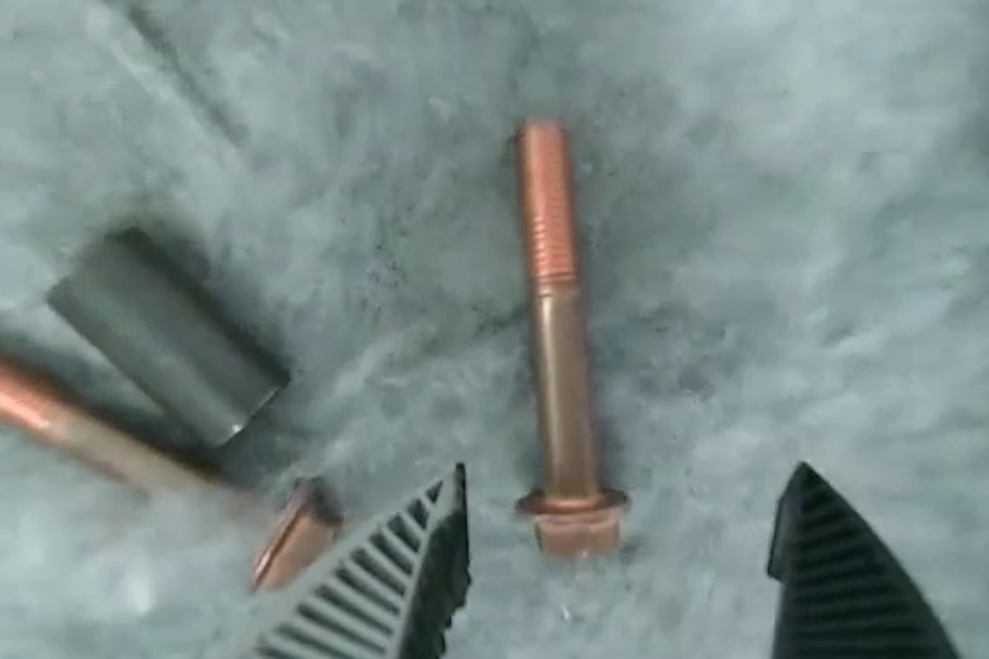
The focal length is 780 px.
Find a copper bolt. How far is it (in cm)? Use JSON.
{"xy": [557, 332], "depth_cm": 13.1}
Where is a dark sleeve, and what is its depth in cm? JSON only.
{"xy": [165, 332], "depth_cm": 12.6}
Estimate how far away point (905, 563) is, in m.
0.148
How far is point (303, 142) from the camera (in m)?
0.128
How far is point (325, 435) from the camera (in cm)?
13.8
